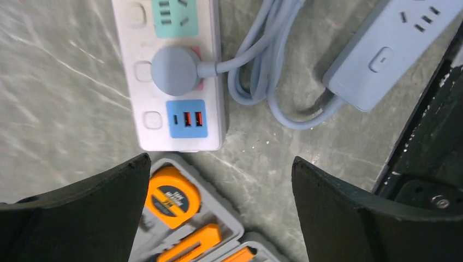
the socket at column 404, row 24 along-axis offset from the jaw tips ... 8.4 cm.
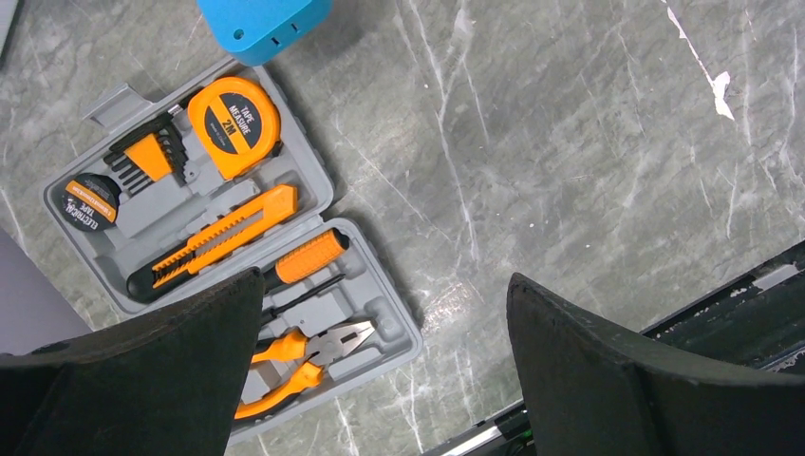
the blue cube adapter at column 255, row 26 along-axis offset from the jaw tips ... 13.1 cm.
